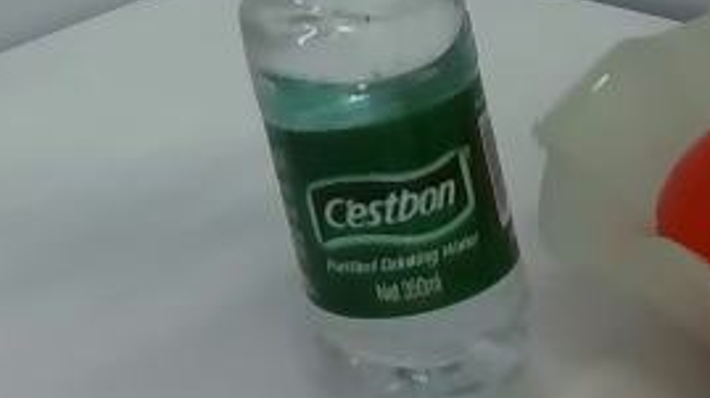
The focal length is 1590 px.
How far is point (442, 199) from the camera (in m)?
0.411
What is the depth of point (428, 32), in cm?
40.4
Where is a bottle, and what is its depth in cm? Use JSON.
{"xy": [355, 27], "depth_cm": 40.3}
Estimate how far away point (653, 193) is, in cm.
48.2
